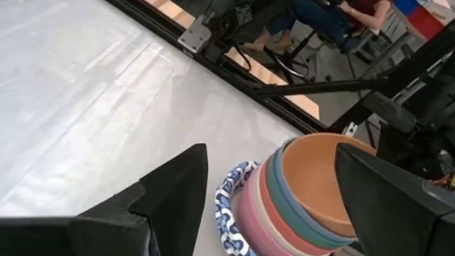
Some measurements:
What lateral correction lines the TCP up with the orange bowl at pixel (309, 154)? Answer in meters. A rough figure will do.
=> Right 0.08 meters
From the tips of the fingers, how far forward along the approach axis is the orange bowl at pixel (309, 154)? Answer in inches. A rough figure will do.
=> 10 inches
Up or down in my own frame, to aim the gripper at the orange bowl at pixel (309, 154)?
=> Down
